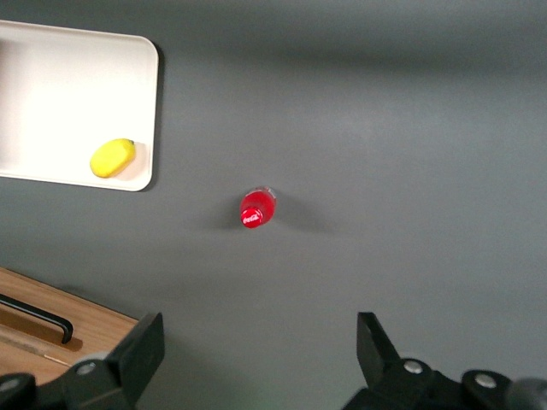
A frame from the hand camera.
In the real world, the longest dimension of the yellow fruit at pixel (x=114, y=155) is about 8.3 cm.
Of the bottle at pixel (x=257, y=208) and the yellow fruit at pixel (x=114, y=155), the more remote from the camera is the yellow fruit.
The tray at pixel (x=79, y=89) has a depth from the camera of 57.6 cm.
